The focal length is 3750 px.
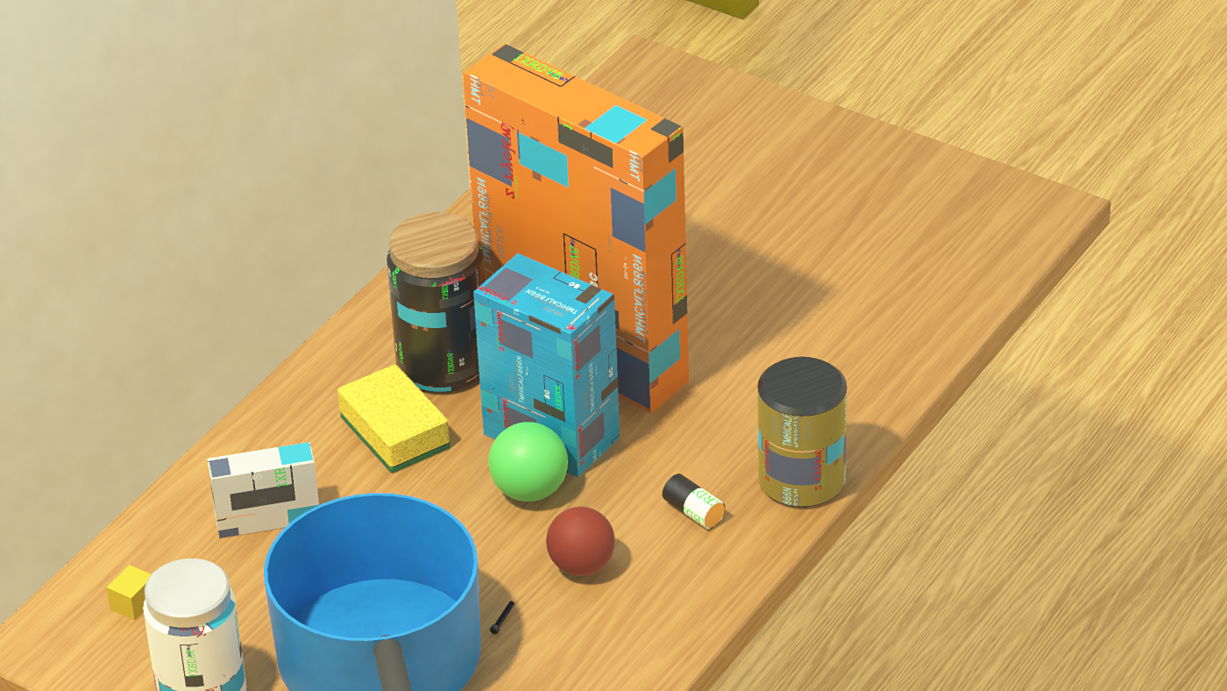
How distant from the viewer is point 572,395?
10.248 feet

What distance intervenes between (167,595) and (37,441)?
21.94 inches

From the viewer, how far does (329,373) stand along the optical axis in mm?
3298

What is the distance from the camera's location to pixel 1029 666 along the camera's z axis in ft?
14.14

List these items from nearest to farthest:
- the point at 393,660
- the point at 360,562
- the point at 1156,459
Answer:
the point at 393,660 → the point at 360,562 → the point at 1156,459

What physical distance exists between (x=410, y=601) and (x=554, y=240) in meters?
0.35

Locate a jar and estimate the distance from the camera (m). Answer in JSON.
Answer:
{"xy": [436, 299], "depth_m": 3.198}

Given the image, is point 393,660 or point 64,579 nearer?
point 393,660

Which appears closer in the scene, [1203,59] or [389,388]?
[389,388]

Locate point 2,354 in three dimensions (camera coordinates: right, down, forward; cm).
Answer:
(-54.4, 0.8, 333.5)

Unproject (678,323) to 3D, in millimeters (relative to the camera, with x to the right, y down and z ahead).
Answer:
(56, -19, 3218)

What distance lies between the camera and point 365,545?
3.06m

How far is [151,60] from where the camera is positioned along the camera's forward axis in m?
3.38

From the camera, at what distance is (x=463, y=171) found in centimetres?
394.1

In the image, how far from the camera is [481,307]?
313.1 centimetres

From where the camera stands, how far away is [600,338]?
10.256 ft

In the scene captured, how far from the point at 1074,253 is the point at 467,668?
765 millimetres

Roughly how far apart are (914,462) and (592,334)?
152.9cm

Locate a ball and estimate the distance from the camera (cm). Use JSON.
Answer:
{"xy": [528, 461], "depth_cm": 311.7}
